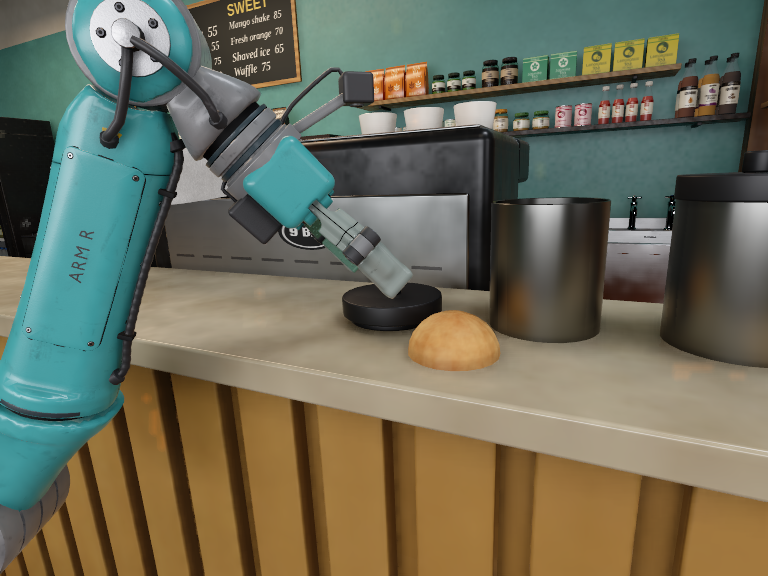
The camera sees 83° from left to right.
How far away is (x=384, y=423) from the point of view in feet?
1.34

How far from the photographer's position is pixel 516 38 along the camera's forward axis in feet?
8.38

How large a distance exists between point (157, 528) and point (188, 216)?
548mm

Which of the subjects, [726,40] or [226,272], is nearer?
[226,272]

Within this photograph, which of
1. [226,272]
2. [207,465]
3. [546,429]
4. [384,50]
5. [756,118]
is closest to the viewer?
[546,429]

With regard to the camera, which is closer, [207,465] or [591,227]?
[591,227]

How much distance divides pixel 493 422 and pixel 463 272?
0.35 m

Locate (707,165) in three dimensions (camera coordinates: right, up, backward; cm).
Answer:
(171.8, 65.0, -231.6)

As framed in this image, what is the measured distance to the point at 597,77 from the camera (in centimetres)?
226.4

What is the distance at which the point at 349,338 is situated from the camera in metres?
0.47

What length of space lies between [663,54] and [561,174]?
0.73 metres

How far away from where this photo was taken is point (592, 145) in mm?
2519

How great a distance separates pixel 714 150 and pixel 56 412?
9.530 ft

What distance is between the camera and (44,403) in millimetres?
309

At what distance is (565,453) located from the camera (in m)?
0.31

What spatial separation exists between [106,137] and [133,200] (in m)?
0.04

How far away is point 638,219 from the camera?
249.6 cm

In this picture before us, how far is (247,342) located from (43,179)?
212.47 inches

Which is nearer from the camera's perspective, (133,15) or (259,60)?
(133,15)

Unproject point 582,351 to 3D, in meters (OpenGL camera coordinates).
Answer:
(0.186, -0.060, -0.409)

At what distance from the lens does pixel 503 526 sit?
39.9 cm

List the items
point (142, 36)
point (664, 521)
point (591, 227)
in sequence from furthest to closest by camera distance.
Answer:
point (591, 227), point (664, 521), point (142, 36)

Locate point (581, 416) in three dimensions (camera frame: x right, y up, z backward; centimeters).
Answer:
(13.6, -8.9, -30.1)
